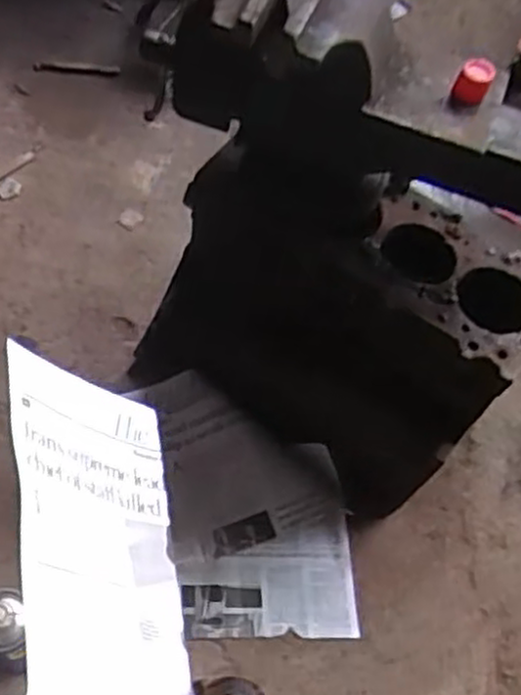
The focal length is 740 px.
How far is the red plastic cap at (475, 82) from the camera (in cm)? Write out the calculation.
Edges: (485, 58), (459, 107)
True size ≈ 5.6 cm
Size in pixels = √((485 − 459)² + (107 − 58)²) = 55 px
Distance = focal length × true size ÷ size in pixels = 740 × 5.6 ÷ 55 = 75.3 cm
